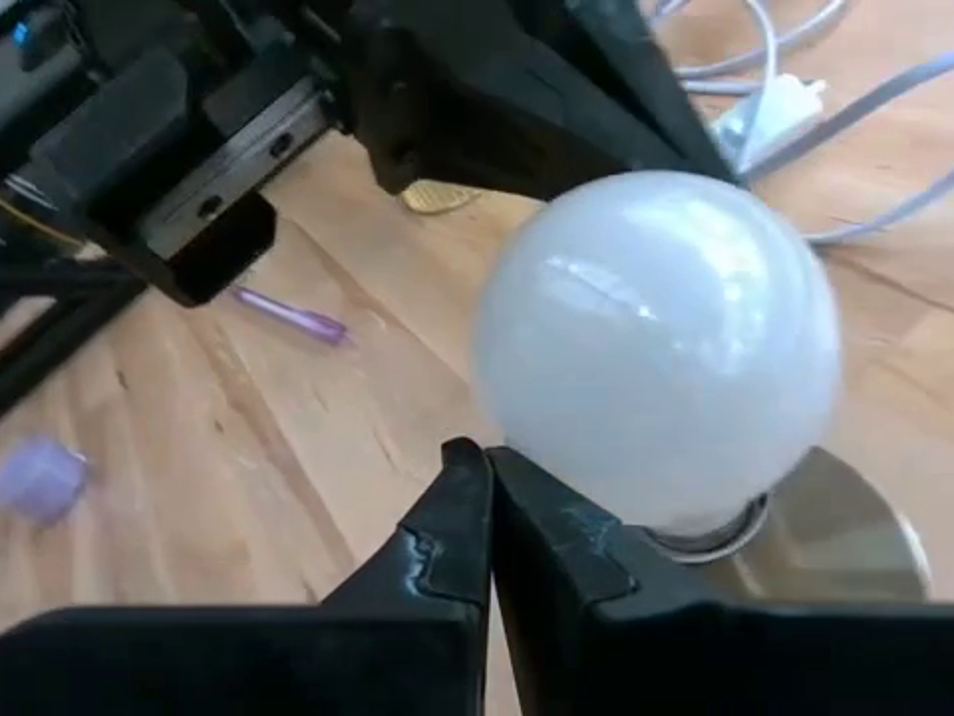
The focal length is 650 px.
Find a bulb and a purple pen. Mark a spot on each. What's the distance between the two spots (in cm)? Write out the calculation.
Bulb: pixel (658, 347), depth ≈ 9.6 cm
Purple pen: pixel (309, 321), depth ≈ 38.6 cm
Gap across the image ≈ 10.8 cm
Depth gap = 38.6 − 9.6 = 29.0 cm
Straight-line distance = √(gap across the image² + depth gap²) = √(10.8² + 29.0²) = 30.9 cm
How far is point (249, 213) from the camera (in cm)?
15.4
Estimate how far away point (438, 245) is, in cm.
37.8
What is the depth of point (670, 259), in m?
0.098
